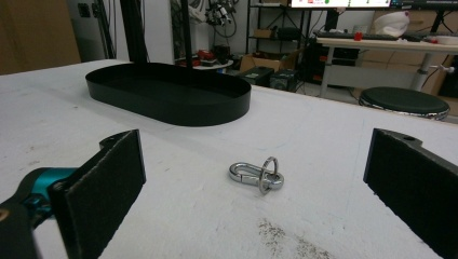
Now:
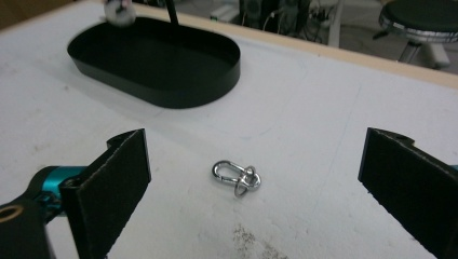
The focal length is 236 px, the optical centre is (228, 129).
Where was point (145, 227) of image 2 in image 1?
[151, 219]
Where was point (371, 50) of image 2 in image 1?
hidden
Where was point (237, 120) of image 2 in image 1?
[250, 136]
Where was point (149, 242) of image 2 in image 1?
[155, 234]
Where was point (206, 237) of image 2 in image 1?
[227, 231]
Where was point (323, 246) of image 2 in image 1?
[367, 242]
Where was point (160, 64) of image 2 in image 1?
[172, 97]
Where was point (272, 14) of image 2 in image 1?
hidden
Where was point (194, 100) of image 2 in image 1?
[208, 118]
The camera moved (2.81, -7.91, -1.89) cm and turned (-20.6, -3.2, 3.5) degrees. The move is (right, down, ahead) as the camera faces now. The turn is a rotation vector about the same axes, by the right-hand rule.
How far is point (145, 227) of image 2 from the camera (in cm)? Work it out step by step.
Same point in image 1: (151, 219)
Lens distortion: small
Corrected for the turn = (151, 219) rotated by (20.6, 3.2, -3.5) degrees = (173, 133)
Parallax in y = 133 - 227 = -94 px
Pixels from centre = 133 - 129 = 4 px
Depth = (focal length * move down - pixels from centre * move ahead) / parallax = (236 * (-7.91) - 4 * (-1.89)) / (-94) = (-1866.76 - (-7.56)) / (-94) = -1859.2 / (-94) = 19.8 cm
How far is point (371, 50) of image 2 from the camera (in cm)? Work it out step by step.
Same point in image 1: hidden, so can't triangulate
Depth ~ 154.2 cm
